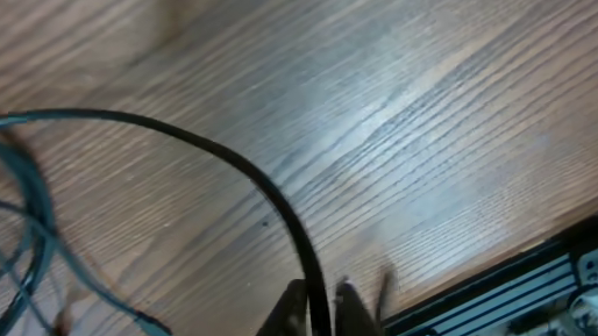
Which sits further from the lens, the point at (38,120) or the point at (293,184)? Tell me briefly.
The point at (293,184) is the more distant one.
